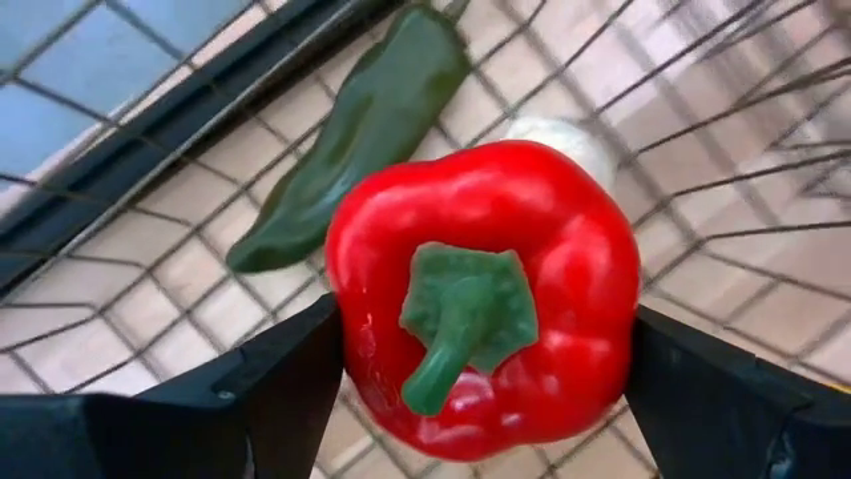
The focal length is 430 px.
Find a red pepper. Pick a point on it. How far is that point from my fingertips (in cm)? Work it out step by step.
Where the fingertips would meet: at (469, 319), depth ~ 11.0 cm
Red pepper: at (483, 253), depth ~ 8.7 cm
Ahead = object depth - fingertip depth = 8.7 - 11.0 = -2.3 cm
Right of the fingertips ~ 0.1 cm
Down from the fingertips ~ -1.7 cm
Distance = sqrt(ahead**2 + right**2 + down**2) = sqrt((-2.3)**2 + 0.1**2 + (-1.7)**2) = 2.9 cm
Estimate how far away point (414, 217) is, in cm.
8.9
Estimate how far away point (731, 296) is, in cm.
20.2
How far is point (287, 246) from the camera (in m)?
0.165
